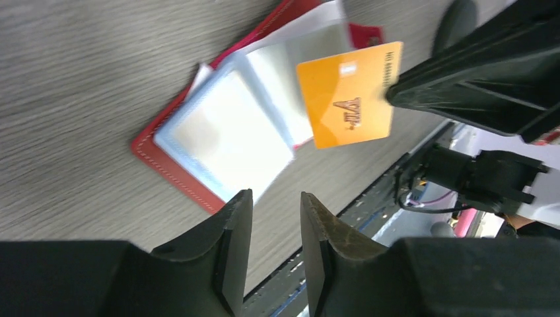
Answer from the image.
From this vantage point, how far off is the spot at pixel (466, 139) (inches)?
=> Roughly 25.0 inches
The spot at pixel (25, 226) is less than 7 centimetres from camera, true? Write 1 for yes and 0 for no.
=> 0
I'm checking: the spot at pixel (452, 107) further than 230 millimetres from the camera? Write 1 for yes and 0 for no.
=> 0
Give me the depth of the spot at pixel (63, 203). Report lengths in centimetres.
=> Roughly 14.2 centimetres
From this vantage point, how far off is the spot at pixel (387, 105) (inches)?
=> Roughly 7.0 inches
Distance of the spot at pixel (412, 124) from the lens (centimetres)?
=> Roughly 41.2 centimetres
